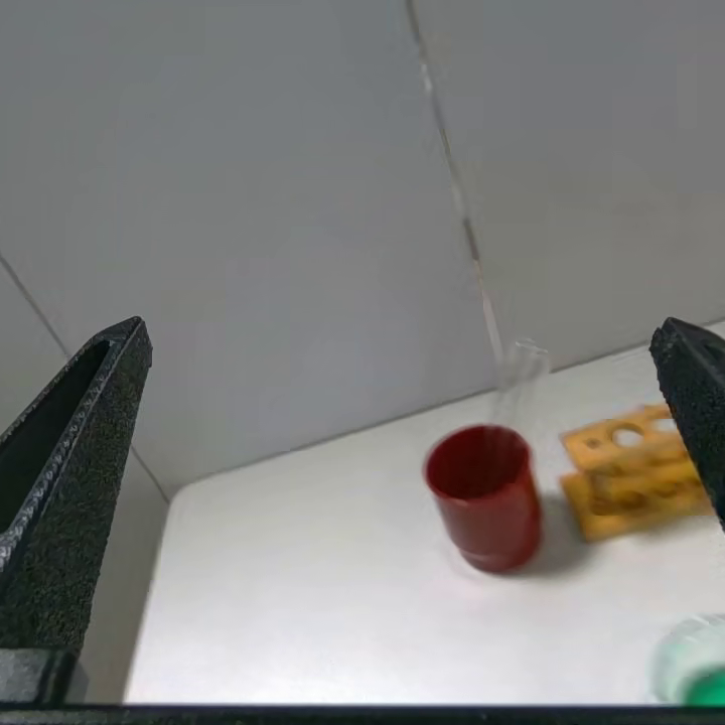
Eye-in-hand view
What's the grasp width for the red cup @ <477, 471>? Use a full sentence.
Edge to edge, the red cup @ <477, 471> spans 0.071 metres.
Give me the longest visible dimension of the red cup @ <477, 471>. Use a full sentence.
The length of the red cup @ <477, 471> is about 0.112 metres.
